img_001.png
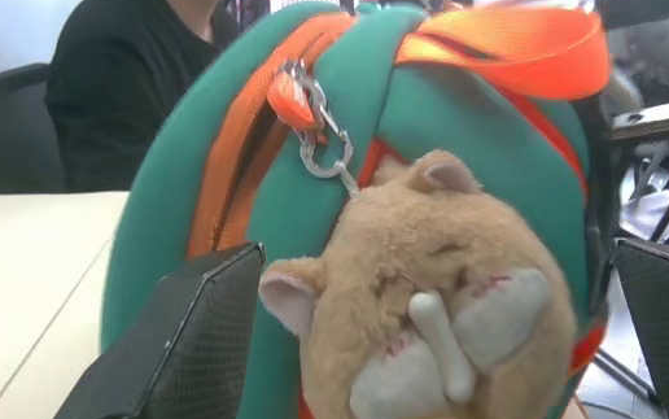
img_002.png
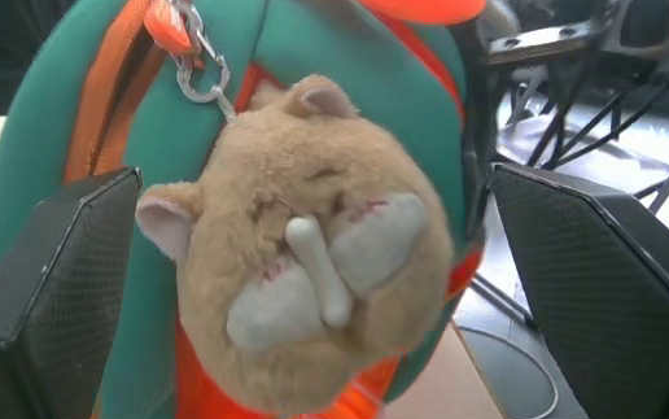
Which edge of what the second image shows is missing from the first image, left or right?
right

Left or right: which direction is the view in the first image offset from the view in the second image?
left

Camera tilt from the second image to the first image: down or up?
up

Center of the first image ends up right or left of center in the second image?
left

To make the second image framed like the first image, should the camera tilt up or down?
up

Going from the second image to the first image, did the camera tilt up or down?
up

